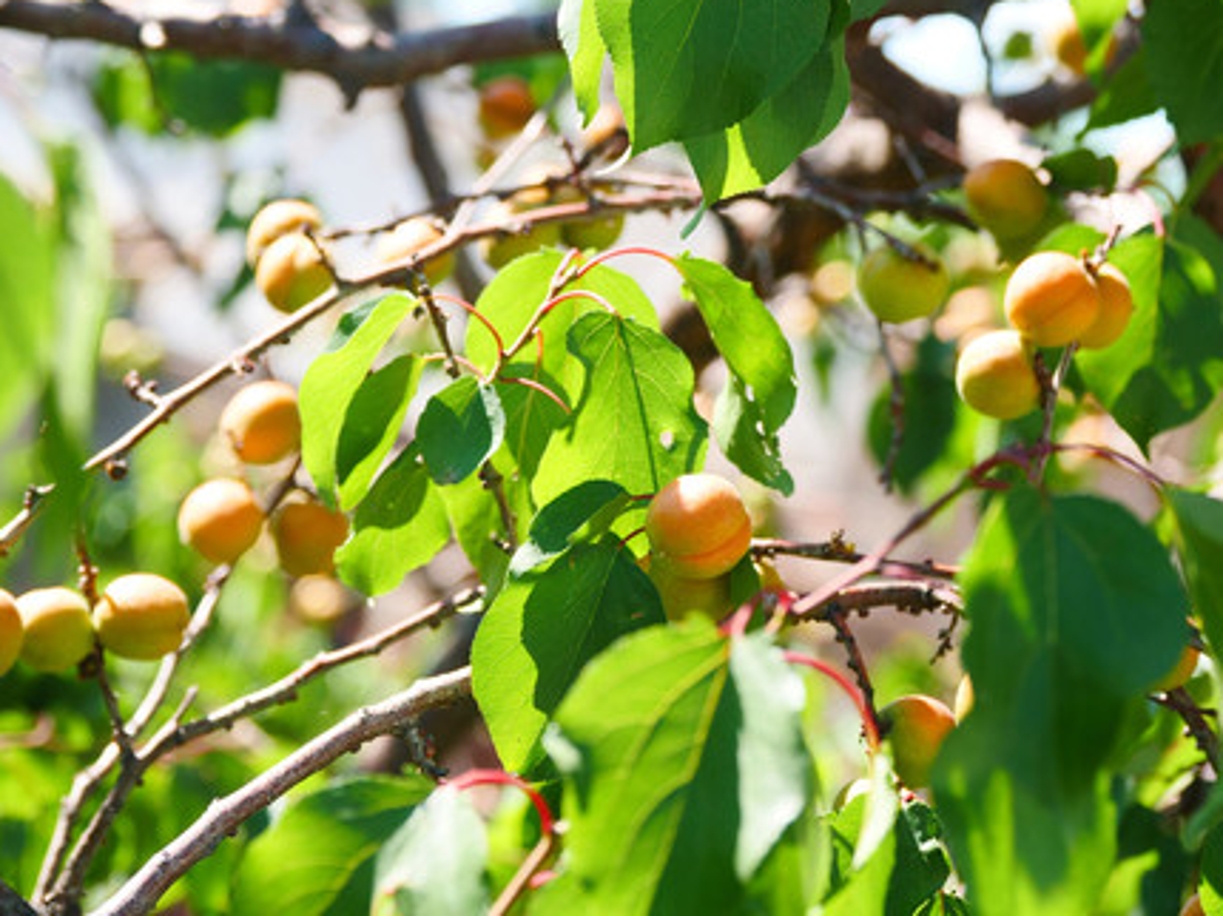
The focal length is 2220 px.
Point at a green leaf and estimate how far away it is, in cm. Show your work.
Pixel: (749, 371)
Opposite edges: (715, 263), (775, 487)
Size in pixels = √((775 - 715)² + (487 - 263)²) = 232 px
Physical size ≈ 8.9 cm
Depth = focal length × physical size / size in pixels = 2220 × 8.9 / 232 = 85.2 cm
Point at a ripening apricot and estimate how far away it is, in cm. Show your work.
Pixel: (698, 527)
Opposite edges: (652, 573), (735, 490)
Size in pixels = √((735 - 652)² + (573 - 490)²) = 117 px
Physical size ≈ 4.1 cm
Depth = focal length × physical size / size in pixels = 2220 × 4.1 / 117 = 77.8 cm
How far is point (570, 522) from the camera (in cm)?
76.8
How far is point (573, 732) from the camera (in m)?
0.66
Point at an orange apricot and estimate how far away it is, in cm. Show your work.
Pixel: (1050, 300)
Opposite edges: (1025, 260), (1076, 337)
Size in pixels = √((1076 - 1025)² + (337 - 260)²) = 92 px
Physical size ≈ 3.5 cm
Depth = focal length × physical size / size in pixels = 2220 × 3.5 / 92 = 84.5 cm
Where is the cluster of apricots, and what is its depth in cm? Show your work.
Pixel: (240, 507)
Opposite edges: (248, 385), (285, 570)
Size in pixels = √((285 - 248)² + (570 - 385)²) = 189 px
Physical size ≈ 8.3 cm
Depth = focal length × physical size / size in pixels = 2220 × 8.3 / 189 = 97.5 cm
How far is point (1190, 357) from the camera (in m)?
0.97
